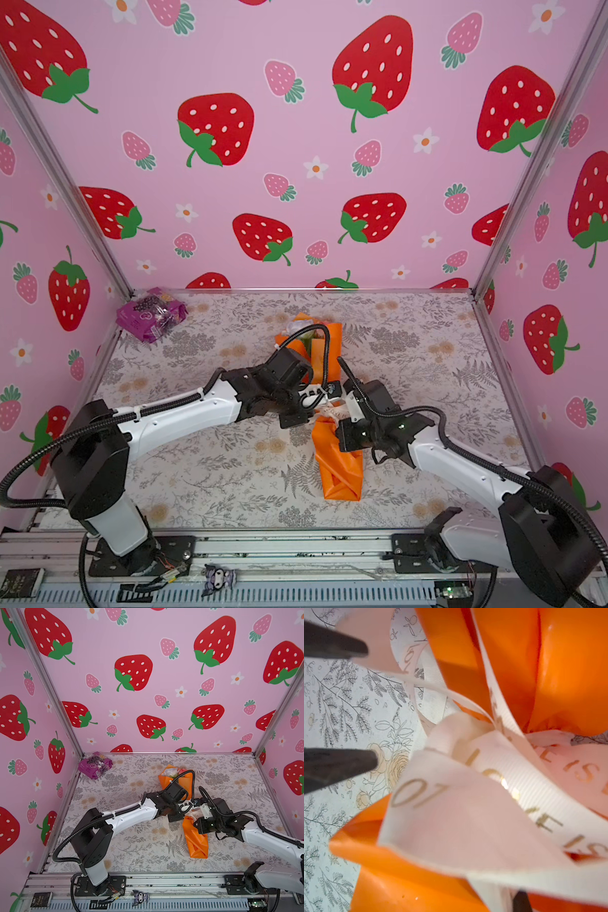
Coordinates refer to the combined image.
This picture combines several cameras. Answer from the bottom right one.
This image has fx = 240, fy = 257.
The camera is separated from pixel 546,698 by 0.086 m.
Depth-wise, pixel 411,739 exceeds pixel 495,899 by 0.151 m.
The camera sees pixel 337,728 at a depth of 0.293 m.
